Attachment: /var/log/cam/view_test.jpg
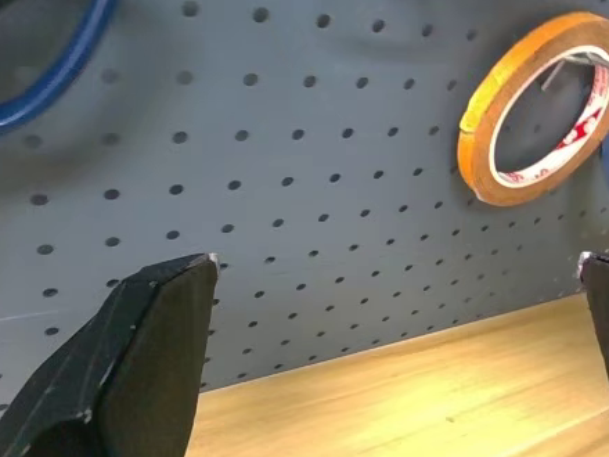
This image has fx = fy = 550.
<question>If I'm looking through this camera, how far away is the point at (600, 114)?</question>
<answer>~0.273 m.</answer>
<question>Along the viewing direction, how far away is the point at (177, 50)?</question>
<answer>~0.185 m.</answer>
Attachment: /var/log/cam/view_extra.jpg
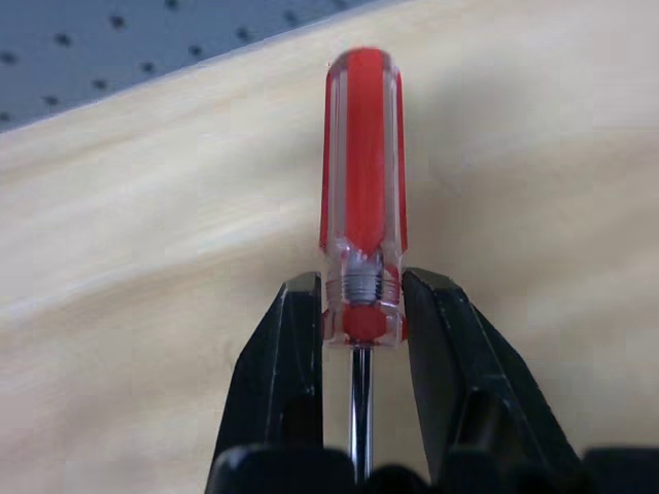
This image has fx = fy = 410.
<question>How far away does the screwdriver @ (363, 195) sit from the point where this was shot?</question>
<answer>~0.103 m.</answer>
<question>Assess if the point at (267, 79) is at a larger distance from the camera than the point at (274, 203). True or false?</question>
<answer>True.</answer>
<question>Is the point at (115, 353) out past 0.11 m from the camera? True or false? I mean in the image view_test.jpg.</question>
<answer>False.</answer>
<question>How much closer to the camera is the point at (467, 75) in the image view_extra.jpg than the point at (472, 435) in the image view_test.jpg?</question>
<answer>0.167 m.</answer>
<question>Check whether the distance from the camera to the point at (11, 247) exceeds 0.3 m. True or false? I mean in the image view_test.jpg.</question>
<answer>False.</answer>
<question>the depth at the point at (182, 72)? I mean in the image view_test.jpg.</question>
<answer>~0.190 m.</answer>
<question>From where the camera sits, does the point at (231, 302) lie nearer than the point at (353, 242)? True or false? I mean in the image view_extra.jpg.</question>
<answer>False.</answer>
